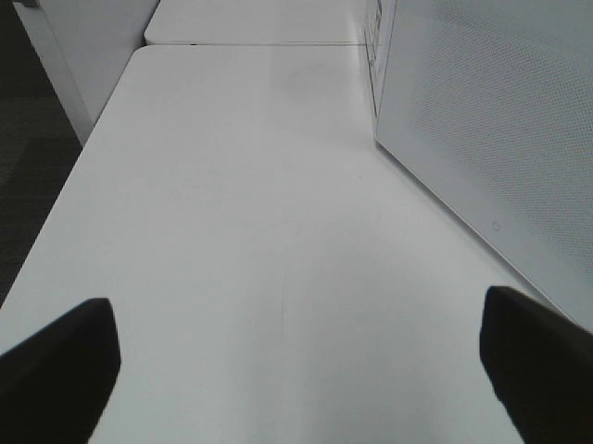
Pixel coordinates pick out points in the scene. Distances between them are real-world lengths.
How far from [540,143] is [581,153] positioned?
31mm

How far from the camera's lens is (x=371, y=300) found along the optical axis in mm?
409

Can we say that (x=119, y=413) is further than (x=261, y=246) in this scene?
No

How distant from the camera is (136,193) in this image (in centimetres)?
50.3

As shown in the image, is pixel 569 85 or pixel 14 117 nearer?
pixel 569 85

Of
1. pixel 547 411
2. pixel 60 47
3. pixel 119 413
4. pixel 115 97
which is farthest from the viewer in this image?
pixel 115 97

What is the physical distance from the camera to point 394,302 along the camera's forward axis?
40.7 cm

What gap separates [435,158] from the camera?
1.500 ft

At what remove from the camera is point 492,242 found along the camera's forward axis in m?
0.43

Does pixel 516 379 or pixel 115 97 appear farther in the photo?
pixel 115 97

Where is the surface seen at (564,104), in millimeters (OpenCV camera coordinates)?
(184, -66, 314)

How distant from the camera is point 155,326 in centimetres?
39.6

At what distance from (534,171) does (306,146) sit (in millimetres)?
262

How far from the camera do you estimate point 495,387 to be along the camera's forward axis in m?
0.12

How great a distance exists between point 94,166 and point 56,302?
7.10 inches

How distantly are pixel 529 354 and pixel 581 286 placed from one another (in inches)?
12.24

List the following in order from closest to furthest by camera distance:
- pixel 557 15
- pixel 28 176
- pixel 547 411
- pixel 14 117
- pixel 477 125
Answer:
pixel 547 411 < pixel 557 15 < pixel 477 125 < pixel 28 176 < pixel 14 117

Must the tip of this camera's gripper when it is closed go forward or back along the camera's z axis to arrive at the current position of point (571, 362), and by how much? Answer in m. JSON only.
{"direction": "back", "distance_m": 0.035}

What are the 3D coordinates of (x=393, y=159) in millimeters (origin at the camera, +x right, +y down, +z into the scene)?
(115, -49, 532)

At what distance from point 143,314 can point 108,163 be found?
0.21m

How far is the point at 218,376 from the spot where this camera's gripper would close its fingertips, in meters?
0.27

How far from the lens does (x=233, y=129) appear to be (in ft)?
1.89

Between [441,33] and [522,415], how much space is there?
348 millimetres

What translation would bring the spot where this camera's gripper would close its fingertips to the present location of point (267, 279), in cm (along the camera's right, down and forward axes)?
(-2.6, 4.1, 30.4)

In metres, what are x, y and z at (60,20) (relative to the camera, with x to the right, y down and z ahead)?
(-0.258, -0.200, 0.508)

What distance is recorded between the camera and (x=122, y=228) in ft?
1.54

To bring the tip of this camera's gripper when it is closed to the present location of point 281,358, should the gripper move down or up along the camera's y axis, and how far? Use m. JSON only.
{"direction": "down", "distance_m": 0.096}
